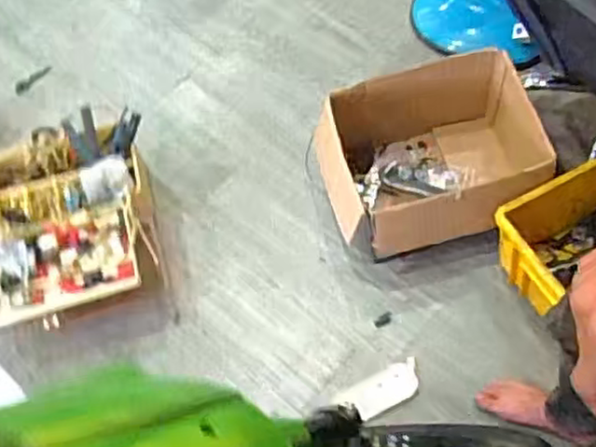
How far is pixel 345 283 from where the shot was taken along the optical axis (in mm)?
1384

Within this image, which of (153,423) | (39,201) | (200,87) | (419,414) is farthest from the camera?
(200,87)

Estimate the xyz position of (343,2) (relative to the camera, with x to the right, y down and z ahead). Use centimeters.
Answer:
(12.1, -57.5, 176.2)

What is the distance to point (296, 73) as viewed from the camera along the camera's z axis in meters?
1.66

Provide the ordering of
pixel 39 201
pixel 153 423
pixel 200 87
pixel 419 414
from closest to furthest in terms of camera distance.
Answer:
1. pixel 153 423
2. pixel 419 414
3. pixel 39 201
4. pixel 200 87

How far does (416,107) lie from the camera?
1434 mm

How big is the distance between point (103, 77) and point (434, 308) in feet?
3.37

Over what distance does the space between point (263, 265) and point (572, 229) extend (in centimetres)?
64.2

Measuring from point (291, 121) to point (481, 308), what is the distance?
63.9 centimetres

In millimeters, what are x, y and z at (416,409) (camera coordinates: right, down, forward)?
(220, 345, 1228)

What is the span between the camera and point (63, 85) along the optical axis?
1.74 m

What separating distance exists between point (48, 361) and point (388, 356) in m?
0.65

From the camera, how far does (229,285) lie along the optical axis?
55.14 inches

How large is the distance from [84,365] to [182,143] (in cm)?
54.8

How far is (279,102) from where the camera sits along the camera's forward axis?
1632 millimetres

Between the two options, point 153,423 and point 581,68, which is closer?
point 153,423

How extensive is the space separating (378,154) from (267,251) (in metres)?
0.32

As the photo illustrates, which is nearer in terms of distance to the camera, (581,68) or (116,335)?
(581,68)

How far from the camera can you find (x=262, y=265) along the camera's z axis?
1.43 m

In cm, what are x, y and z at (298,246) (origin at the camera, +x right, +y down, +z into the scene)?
(0.1, 5.0, 145.0)

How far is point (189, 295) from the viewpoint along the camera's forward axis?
139.7 centimetres

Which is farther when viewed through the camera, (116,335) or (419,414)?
(116,335)

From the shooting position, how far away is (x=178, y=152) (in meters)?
1.58
